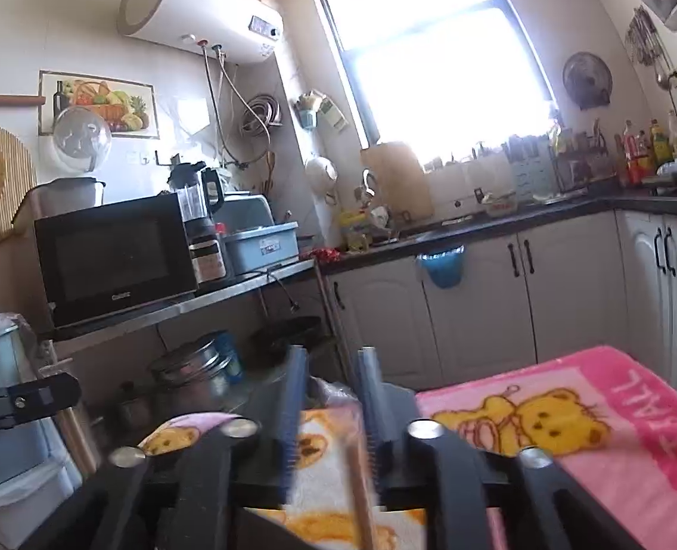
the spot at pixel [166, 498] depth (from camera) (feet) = 0.2
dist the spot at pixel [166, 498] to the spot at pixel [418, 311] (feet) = 4.7
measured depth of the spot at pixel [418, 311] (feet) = 4.8
